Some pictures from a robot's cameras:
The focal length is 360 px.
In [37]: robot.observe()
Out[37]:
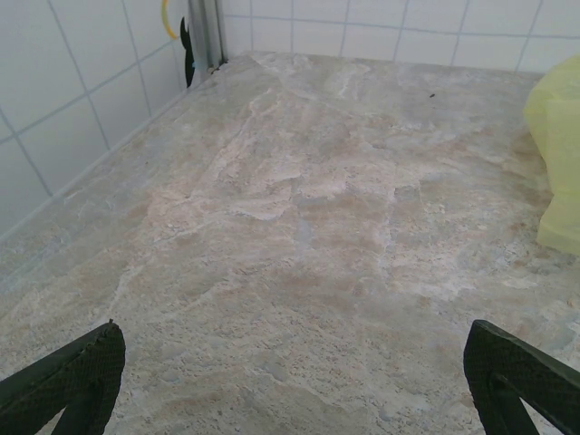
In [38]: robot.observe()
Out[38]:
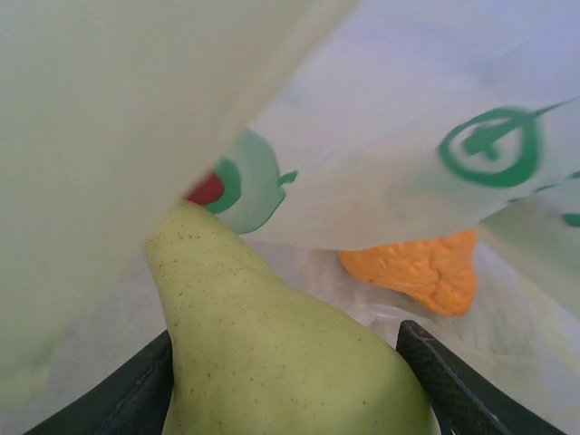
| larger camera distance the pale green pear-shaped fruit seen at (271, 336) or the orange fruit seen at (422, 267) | the orange fruit |
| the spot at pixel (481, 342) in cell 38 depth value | 7.5 in |
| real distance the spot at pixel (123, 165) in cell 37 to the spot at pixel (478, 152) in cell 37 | 11.4 in |
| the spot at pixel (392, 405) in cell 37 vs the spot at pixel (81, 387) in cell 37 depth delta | 2.6 in |
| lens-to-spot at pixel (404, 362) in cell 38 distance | 3.3 in |
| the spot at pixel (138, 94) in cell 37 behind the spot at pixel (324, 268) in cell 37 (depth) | 8.1 in |
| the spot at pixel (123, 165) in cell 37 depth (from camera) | 11.2 in |
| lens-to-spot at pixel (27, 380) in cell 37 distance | 2.6 in |
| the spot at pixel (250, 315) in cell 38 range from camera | 3.2 in |
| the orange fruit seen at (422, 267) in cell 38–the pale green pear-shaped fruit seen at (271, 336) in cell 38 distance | 4.1 in |
